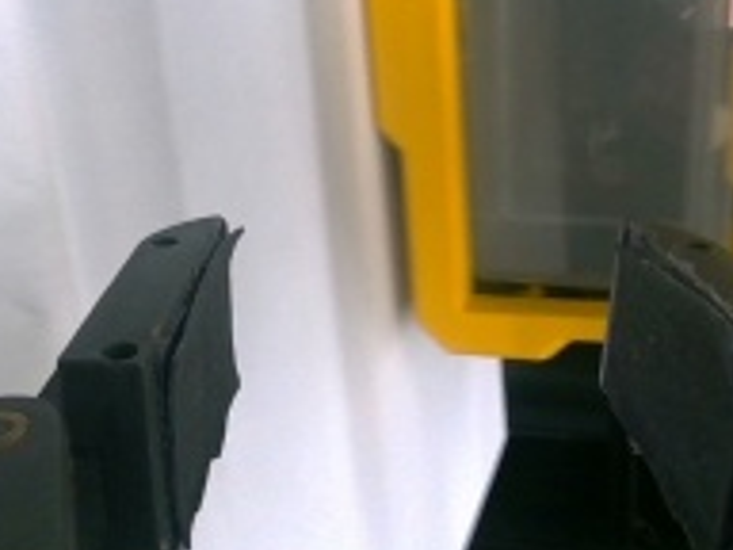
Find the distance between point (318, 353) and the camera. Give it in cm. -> It's 22.0 centimeters away.
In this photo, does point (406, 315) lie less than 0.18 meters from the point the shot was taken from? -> no
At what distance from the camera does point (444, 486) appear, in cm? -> I'd say 35.4 centimeters.
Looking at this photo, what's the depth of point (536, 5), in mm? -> About 239 millimeters.
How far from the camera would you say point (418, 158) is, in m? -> It's roughly 0.254 meters from the lens.
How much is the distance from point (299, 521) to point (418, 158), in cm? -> Straight line: 11.2 centimeters.
